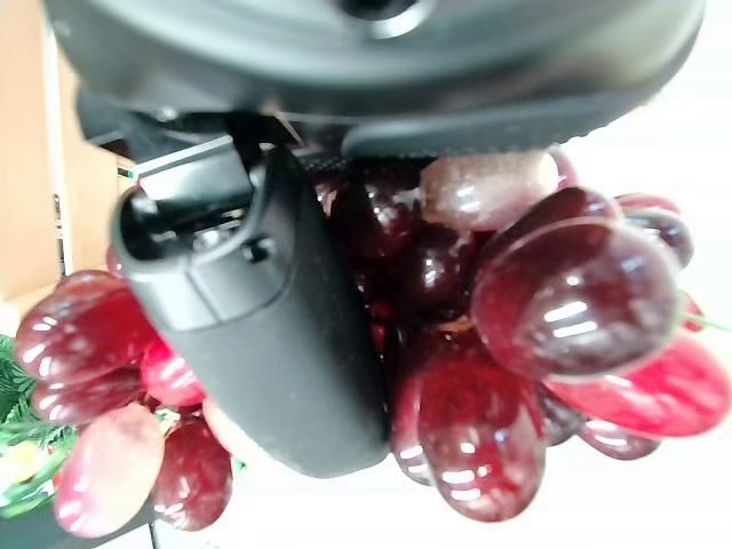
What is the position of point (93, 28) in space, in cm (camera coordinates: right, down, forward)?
(-3.2, -3.0, 3.9)

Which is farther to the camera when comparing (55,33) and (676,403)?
(676,403)

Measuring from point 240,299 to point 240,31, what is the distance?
1.35 inches

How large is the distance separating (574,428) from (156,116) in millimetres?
109

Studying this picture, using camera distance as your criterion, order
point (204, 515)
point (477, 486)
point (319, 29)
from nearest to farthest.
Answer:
point (319, 29)
point (477, 486)
point (204, 515)

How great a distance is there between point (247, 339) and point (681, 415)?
0.086 meters

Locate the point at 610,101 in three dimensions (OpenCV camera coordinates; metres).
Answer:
(0.033, -0.025, 0.047)

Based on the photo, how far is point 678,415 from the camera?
2.71 inches

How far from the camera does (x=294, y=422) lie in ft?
0.227

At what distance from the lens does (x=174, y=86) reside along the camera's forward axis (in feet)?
0.146

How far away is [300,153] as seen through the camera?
0.213 ft

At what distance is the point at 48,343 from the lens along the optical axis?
0.072 m

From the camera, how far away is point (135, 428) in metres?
0.086

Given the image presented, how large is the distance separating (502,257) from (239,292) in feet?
0.161

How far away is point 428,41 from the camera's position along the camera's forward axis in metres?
0.039

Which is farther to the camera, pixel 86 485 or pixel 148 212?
pixel 86 485

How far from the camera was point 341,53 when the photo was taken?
4.0cm

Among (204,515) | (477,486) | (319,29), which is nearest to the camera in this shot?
(319,29)

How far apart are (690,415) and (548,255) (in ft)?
0.152

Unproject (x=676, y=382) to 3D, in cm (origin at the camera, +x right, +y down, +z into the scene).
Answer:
(6.2, 2.0, 6.8)

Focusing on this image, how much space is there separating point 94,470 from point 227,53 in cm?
9.5

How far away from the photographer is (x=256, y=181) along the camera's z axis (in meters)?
0.054
